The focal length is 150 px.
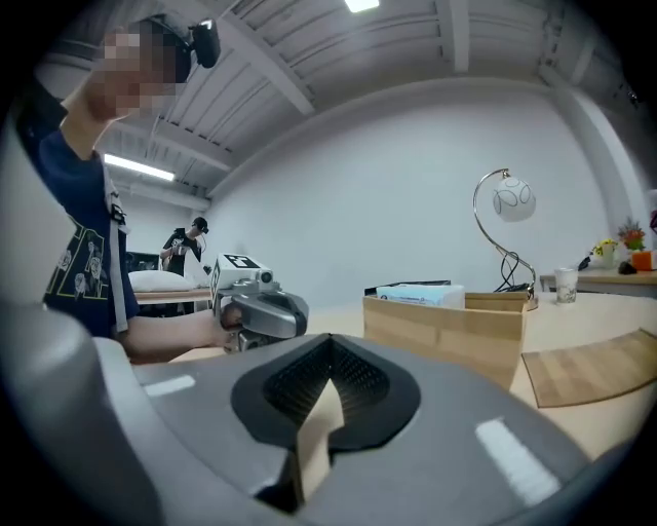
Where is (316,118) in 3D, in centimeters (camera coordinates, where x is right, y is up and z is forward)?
(-15.4, 169.6, 146.9)

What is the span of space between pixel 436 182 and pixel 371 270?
82.1 cm

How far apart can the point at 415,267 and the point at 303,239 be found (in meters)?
1.01

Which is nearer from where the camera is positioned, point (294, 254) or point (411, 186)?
point (411, 186)

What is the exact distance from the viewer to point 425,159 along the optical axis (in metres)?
0.94

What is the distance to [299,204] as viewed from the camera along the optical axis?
4.984 ft

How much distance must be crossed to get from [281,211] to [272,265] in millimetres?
619

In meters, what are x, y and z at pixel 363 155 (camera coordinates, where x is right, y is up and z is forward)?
(0.299, 0.916, 1.188)

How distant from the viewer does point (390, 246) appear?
1.09 metres

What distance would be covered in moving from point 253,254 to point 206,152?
1898 mm

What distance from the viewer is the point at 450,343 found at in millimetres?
134

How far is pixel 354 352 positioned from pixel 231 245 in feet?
8.65

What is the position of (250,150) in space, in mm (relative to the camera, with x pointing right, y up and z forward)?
(-1242, 1741, 1998)

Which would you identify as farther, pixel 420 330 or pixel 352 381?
pixel 420 330

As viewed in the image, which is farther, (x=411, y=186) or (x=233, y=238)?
(x=233, y=238)

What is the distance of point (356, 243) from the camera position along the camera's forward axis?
121.7 cm

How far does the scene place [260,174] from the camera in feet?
6.25

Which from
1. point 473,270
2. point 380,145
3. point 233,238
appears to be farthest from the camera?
point 233,238

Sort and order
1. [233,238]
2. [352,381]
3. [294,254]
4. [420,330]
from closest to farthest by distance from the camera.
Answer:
1. [352,381]
2. [420,330]
3. [294,254]
4. [233,238]

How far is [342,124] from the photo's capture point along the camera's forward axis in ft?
4.26

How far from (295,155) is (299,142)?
0.634ft

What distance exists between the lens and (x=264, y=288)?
0.25 meters

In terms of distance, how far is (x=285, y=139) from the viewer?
5.582ft
